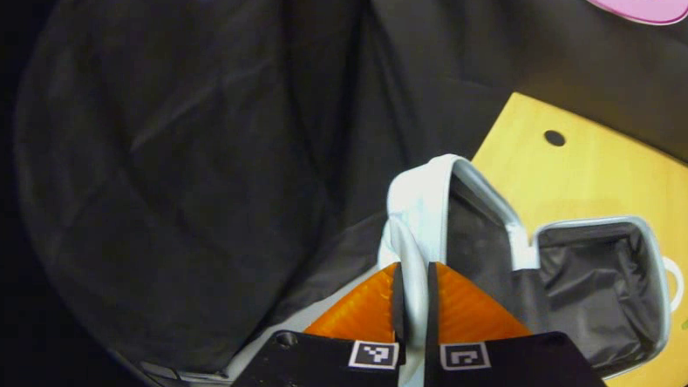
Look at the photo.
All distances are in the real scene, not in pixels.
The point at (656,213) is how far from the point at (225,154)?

The point at (225,154) and the point at (656,213) sit about 33.1 inches from each other.

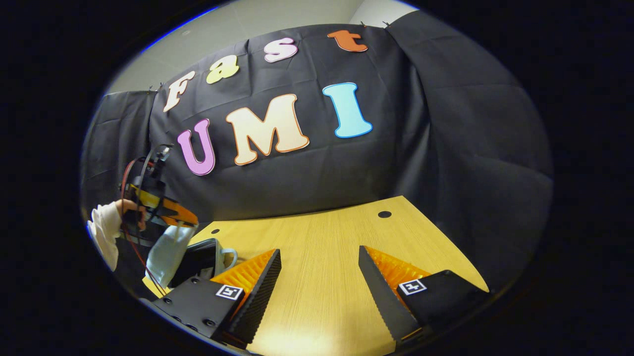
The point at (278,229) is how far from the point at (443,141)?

The point at (443,141) and the point at (278,229) sit about 36.2 inches from each other.

